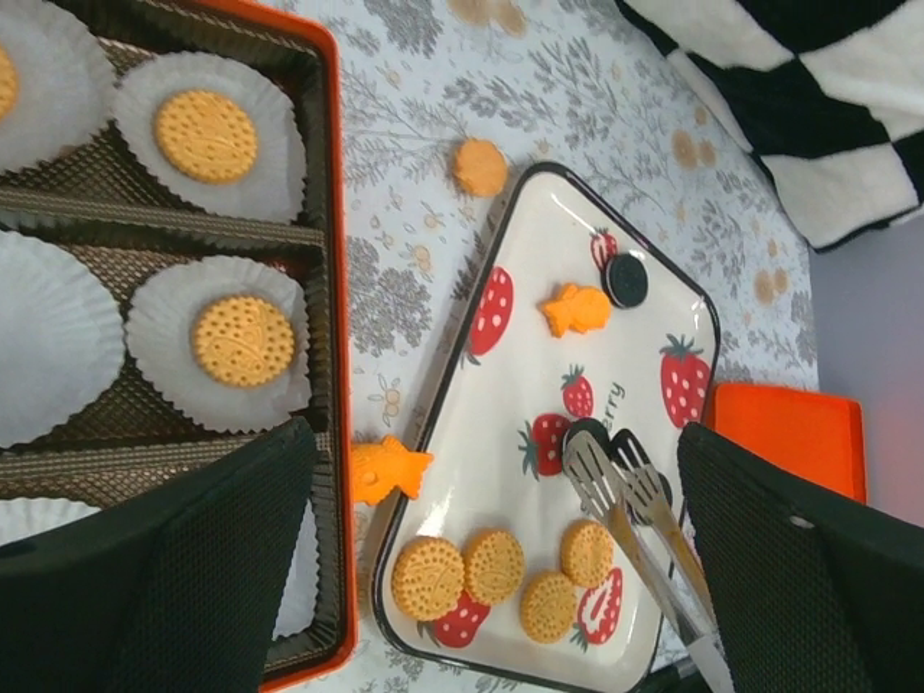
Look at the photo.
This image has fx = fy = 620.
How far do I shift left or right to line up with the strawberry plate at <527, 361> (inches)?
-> 0.7 in to the right
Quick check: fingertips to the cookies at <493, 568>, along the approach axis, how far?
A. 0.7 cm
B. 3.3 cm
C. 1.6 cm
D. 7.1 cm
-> D.
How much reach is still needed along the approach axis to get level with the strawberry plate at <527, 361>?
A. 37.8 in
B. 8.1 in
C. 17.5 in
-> B.
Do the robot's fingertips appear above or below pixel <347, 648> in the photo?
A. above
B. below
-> A.
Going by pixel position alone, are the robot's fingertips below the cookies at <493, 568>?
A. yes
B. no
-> B.
